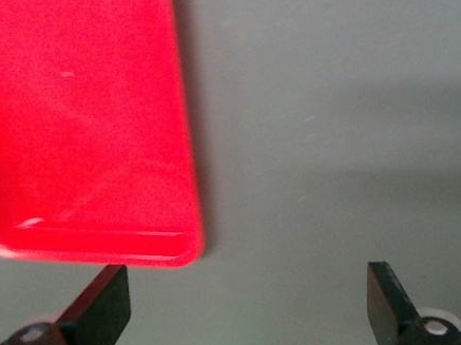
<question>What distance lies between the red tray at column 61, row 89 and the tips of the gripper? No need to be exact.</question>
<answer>That's about 34 cm.</answer>
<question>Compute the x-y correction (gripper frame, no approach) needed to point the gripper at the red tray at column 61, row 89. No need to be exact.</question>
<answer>It's 21 cm left and 9 cm up in the gripper's frame.</answer>
